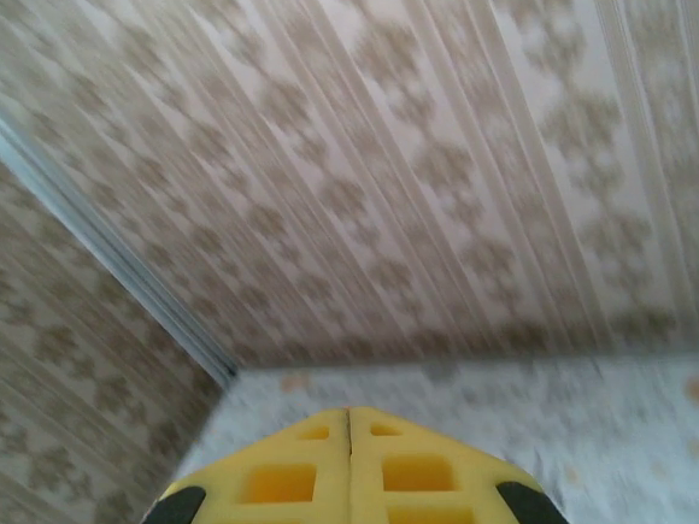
**What's nearer the camera in this picture, the spot at <627, 428> or the spot at <452, 333>? Tell me briefly.**
Closer: the spot at <627, 428>

**What's nearer the camera in this picture, the spot at <576, 390> or the spot at <212, 208>? Tell me briefly.**
Closer: the spot at <576, 390>

**What's nearer the camera in this picture, the spot at <564, 159> or the spot at <127, 508>? Tell me briefly.**
Closer: the spot at <564, 159>

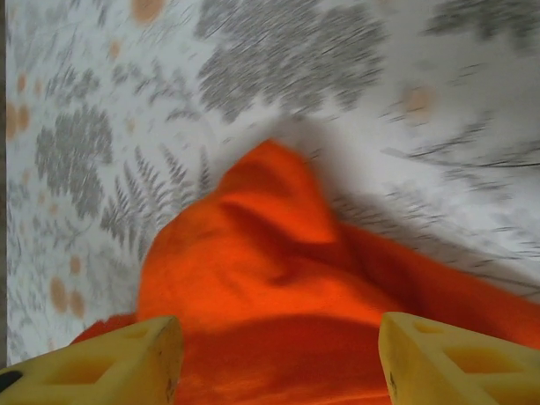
**What's nearer the camera in this picture, the spot at <395, 331> or the spot at <367, 342>? Tell me briefly.**
Closer: the spot at <395, 331>

**What's nearer the camera in this picture, the spot at <436, 182> or the spot at <310, 114>? Tell me briefly.**
Closer: the spot at <436, 182>

**What's nearer the camera in this picture, the spot at <173, 224> or the spot at <389, 45>? Tell me briefly.**
Closer: the spot at <389, 45>

